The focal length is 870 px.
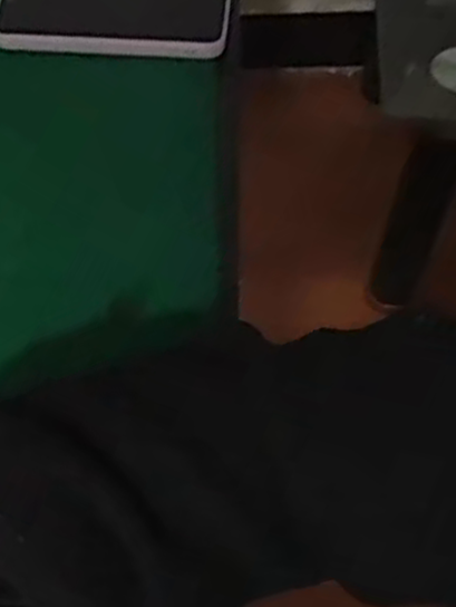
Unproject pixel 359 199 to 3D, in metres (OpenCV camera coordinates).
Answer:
(0.213, -0.167, 1.511)

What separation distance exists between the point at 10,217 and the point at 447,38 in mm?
1207

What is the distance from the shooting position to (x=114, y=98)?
0.610 metres

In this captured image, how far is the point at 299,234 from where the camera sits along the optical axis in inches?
59.08

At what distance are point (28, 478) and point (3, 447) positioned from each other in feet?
0.068

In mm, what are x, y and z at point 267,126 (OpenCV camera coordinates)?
(52, -250, 1315)

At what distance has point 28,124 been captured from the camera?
0.612 metres

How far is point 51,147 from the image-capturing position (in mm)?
622

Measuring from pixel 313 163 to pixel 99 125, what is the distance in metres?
0.833

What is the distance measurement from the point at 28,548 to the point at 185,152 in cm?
36.8

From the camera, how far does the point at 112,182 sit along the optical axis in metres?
0.641

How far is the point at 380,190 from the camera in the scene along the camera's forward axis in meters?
1.509

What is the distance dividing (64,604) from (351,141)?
1202 mm

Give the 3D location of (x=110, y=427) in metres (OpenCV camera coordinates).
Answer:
(-0.050, 0.053, 0.366)

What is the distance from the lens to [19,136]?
0.616 metres

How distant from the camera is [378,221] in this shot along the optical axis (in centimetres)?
155.4

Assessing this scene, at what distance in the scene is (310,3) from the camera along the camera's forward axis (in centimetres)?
160.4
